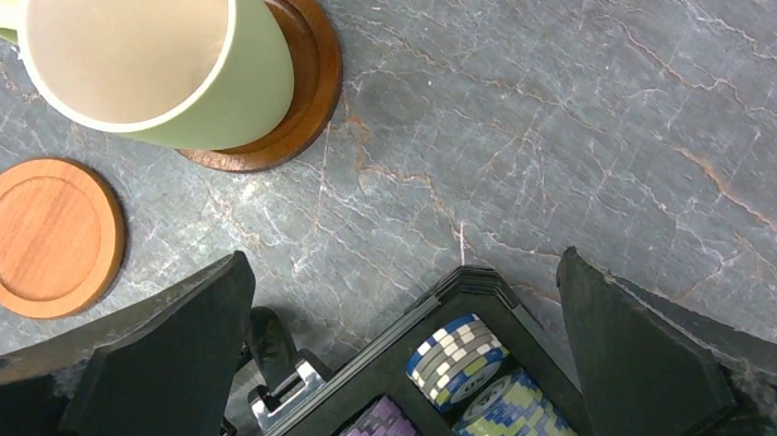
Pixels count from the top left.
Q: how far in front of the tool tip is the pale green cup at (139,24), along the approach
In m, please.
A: 0.130 metres from the fingertips.
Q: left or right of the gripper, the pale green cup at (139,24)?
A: Left for the pale green cup at (139,24).
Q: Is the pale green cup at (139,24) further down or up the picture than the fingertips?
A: The pale green cup at (139,24) is further up in the picture.
